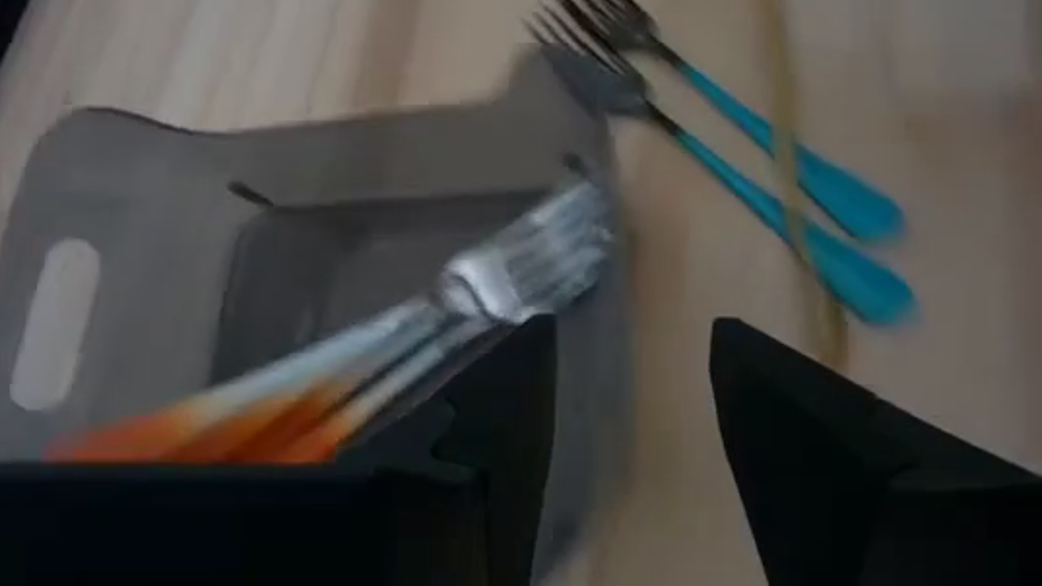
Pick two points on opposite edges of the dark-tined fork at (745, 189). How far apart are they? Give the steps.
Actual size ~ 18.6 cm
Opposite edges: (531, 21), (905, 315)
Size in pixels = sqrt((905 - 531)**2 + (315 - 21)**2) = 476 px
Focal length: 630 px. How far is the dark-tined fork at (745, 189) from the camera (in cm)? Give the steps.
Distance = focal length * actual size / size in pixels = 630 * 18.6 / 476 = 24.6 cm
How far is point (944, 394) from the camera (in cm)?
18.9
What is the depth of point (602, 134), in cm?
24.4
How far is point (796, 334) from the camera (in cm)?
20.5
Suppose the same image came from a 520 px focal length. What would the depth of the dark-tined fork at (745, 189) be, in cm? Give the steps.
Distance = focal length * actual size / size in pixels = 520 * 18.6 / 476 = 20.3 cm
